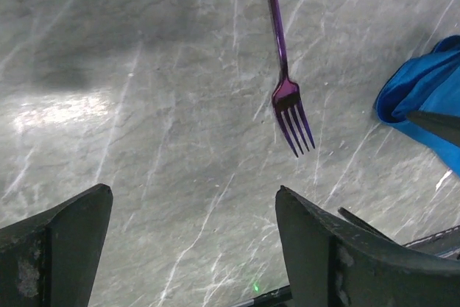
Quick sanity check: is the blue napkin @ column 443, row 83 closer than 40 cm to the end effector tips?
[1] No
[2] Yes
2
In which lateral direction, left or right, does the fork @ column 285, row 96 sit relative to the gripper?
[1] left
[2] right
2
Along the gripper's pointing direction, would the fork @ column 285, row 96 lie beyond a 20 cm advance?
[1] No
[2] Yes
1
